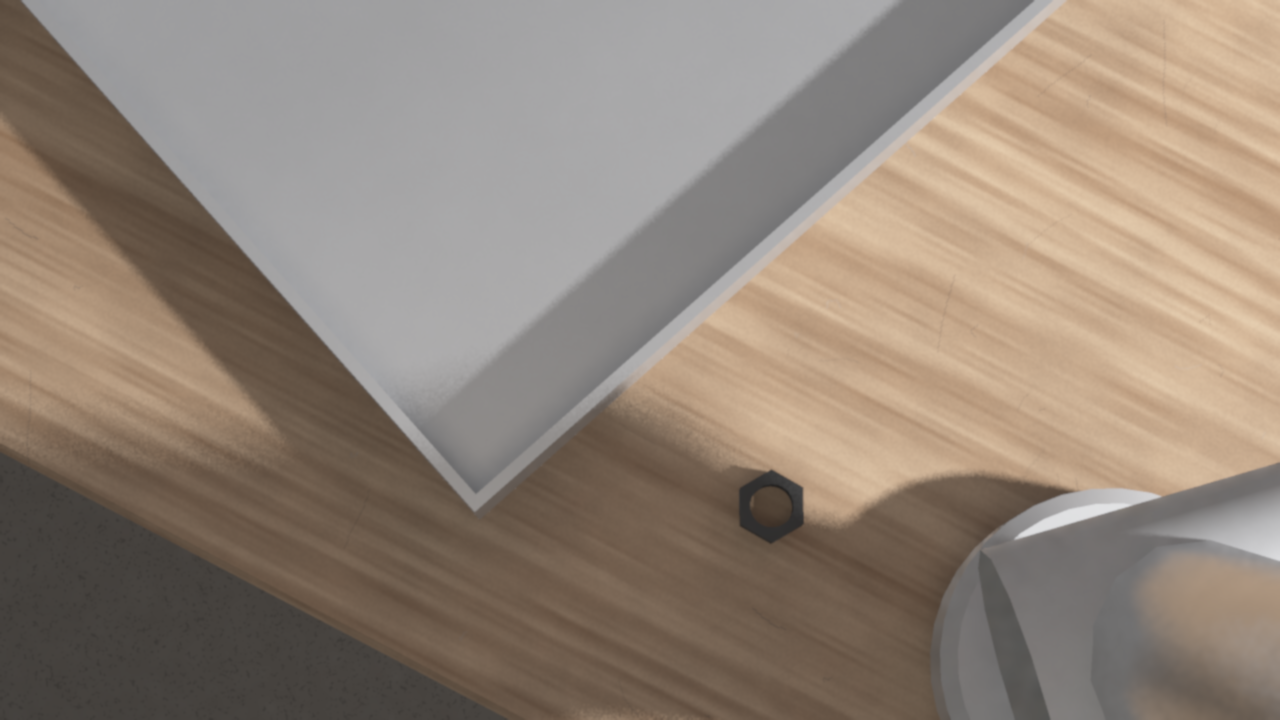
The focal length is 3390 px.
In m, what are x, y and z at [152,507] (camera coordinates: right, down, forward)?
(-0.124, 0.038, 0.864)

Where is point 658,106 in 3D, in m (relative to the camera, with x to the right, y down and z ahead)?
(0.005, -0.065, 0.873)

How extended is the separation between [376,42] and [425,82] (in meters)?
0.016

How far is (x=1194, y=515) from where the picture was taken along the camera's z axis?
0.715 metres

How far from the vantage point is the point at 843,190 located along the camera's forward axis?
856 millimetres

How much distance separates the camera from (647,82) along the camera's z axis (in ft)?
2.867

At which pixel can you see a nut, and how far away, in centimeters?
(788, 489), 85.6 centimeters

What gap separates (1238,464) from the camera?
866mm

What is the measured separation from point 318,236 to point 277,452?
5.6 cm

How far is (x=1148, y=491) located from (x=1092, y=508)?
0.041 m

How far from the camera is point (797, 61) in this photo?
0.875 meters

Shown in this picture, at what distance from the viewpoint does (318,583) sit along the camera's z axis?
0.862 metres

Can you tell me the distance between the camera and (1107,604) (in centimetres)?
69.8

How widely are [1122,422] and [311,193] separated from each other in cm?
21.6

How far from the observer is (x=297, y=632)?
4.843 ft
